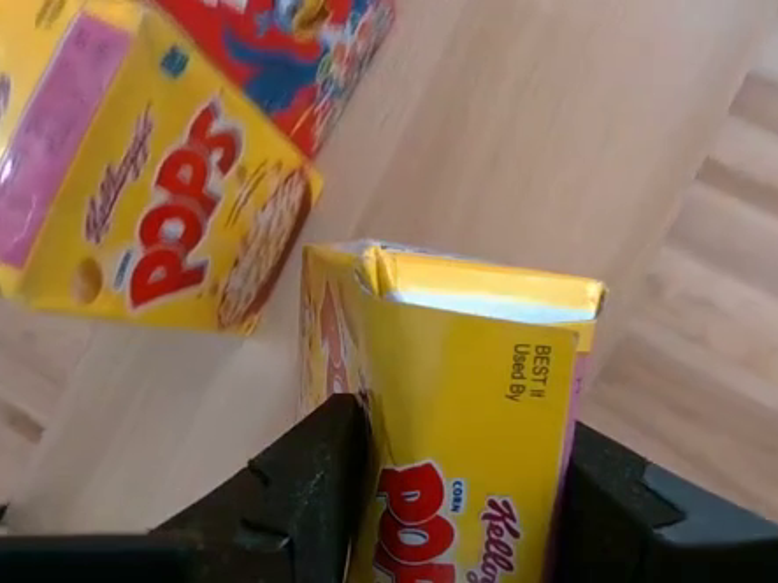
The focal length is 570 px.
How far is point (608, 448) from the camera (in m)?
0.079
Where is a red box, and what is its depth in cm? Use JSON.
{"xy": [292, 46], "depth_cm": 17.9}
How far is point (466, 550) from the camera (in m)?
0.078
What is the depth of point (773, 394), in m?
0.325
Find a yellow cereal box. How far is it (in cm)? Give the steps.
Location: (100, 178)
Edges: (45, 308), (182, 34)
Apparent span = sqrt((182 - 45)^2 + (308 - 34)^2) = 306 px
Physical span: about 6.9 cm
Distance from the camera = focal length * physical span / apparent span = 570 * 6.9 / 306 = 12.9 cm
